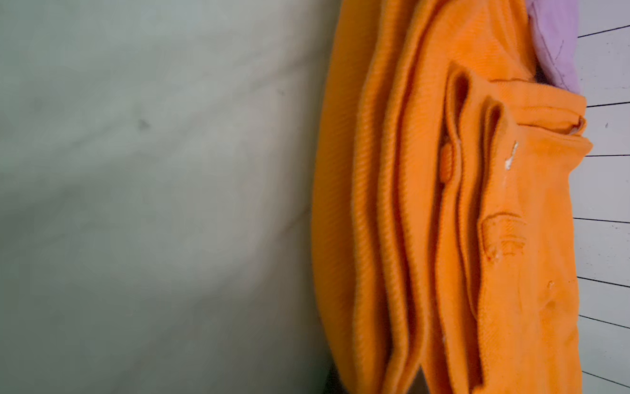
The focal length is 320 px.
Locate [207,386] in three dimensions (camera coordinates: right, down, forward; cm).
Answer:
(-2.0, 3.5, 6.9)

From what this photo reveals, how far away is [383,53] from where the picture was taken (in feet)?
0.227

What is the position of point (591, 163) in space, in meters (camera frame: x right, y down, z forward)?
(0.364, -0.041, 0.372)

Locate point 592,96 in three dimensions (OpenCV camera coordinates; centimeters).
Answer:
(35.6, -12.1, 35.8)

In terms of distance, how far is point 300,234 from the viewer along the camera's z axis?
3.18 inches

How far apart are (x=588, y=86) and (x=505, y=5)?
0.363m

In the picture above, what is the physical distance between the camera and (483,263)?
10.0cm

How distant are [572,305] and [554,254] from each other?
4.5cm

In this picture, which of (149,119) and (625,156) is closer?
(149,119)

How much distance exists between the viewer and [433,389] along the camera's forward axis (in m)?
0.080

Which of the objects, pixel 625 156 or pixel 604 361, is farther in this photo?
pixel 604 361

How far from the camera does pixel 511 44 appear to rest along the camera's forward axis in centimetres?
13.5

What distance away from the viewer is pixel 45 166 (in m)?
0.049

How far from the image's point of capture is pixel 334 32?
8.0 cm

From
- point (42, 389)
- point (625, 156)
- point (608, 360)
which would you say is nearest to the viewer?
point (42, 389)

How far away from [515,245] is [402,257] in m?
0.078

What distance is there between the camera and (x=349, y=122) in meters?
0.073

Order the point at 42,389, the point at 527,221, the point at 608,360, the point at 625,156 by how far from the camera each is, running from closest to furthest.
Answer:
the point at 42,389
the point at 527,221
the point at 625,156
the point at 608,360

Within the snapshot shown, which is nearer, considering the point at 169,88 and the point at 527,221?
the point at 169,88

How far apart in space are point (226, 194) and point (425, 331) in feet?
0.169

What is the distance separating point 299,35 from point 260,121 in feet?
0.071

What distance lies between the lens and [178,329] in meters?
0.064

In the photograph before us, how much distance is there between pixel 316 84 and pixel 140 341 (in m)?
0.060
